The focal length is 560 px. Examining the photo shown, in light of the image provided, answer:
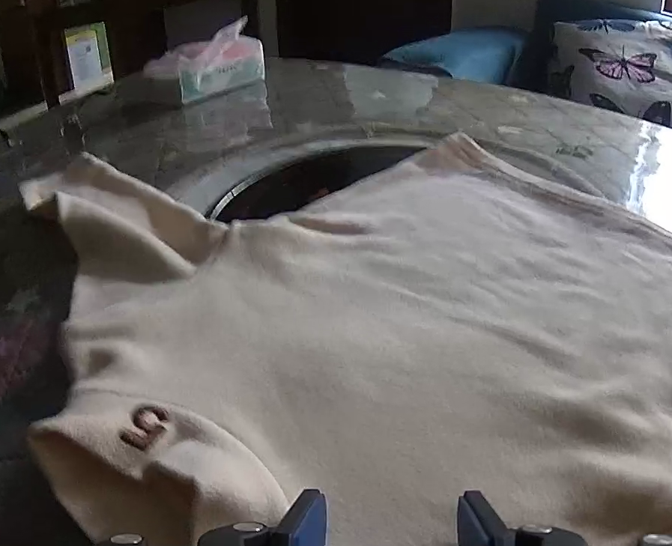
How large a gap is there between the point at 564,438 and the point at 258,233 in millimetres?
196

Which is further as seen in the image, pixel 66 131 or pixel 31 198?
pixel 66 131

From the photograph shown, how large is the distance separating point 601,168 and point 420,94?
232 mm

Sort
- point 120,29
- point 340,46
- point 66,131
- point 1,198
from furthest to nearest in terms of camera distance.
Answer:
point 120,29, point 340,46, point 66,131, point 1,198

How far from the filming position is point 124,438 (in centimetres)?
15.9

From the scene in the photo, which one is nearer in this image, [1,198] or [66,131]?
[1,198]

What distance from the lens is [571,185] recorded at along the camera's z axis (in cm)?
37.6

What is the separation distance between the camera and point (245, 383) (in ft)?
0.715

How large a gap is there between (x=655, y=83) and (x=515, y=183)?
1.261 meters

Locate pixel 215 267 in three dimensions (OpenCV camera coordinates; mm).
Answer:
(-64, -4, 291)

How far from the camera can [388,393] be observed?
0.689 feet

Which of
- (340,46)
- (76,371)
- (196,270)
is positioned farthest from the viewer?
(340,46)

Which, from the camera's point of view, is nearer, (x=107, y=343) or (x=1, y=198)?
(x=107, y=343)

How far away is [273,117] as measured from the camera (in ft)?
1.713

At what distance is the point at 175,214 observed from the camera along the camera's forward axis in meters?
0.331

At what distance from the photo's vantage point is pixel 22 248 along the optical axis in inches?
13.64

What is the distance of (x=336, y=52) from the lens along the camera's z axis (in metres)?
2.534

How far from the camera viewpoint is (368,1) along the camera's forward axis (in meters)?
2.333

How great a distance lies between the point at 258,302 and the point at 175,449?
11.6 cm

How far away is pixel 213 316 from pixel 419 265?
109 mm

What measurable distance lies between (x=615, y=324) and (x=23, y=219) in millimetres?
411

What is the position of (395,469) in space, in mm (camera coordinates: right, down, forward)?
(20, 66, 179)

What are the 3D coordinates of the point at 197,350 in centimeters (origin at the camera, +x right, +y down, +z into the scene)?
(-6.1, 3.2, 23.5)
